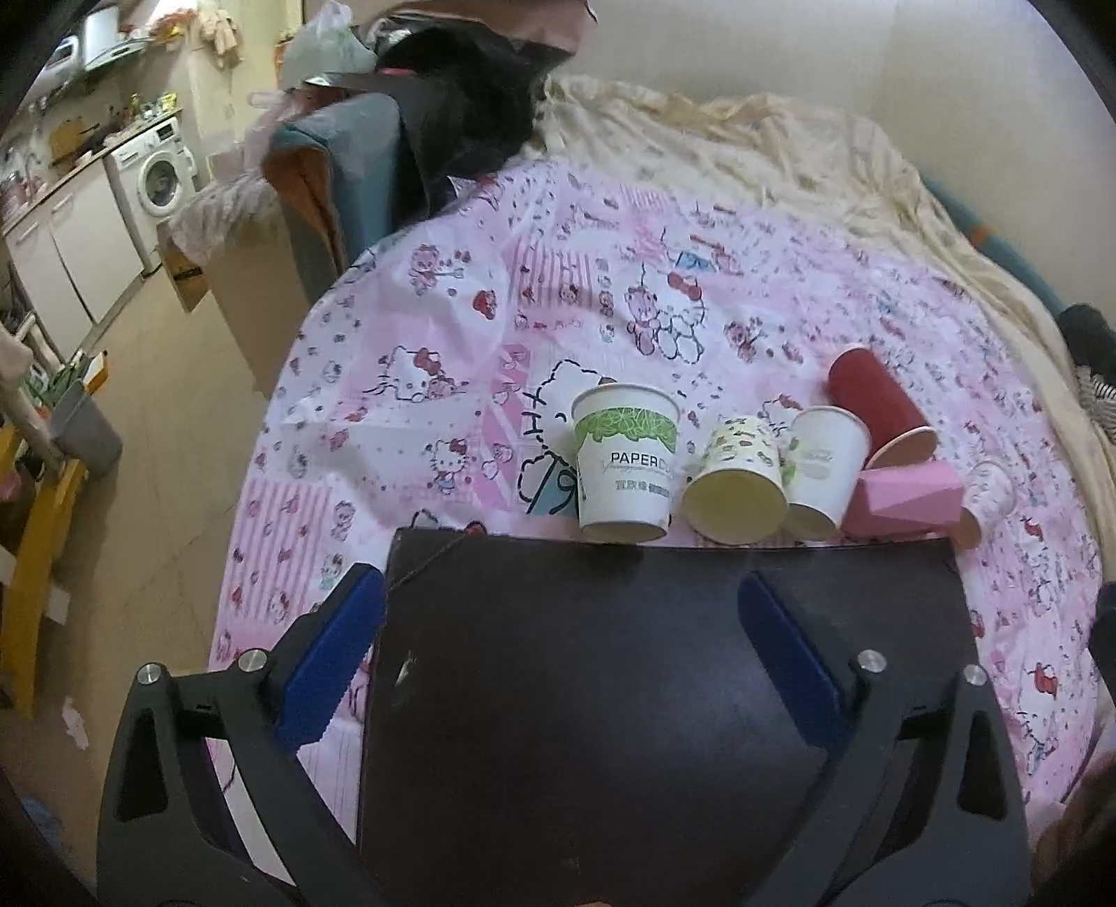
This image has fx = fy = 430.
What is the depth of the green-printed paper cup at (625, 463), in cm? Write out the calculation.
Actual size ≈ 5.9 cm
Edge pixels: (574, 461), (674, 465)
Size in pixels = √((674 - 574)² + (465 - 461)²) = 100 px
Depth = focal length × actual size / size in pixels = 430 × 5.9 / 100 = 25.4 cm
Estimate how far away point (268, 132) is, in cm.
42.3
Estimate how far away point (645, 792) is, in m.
0.175
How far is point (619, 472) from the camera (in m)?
0.238
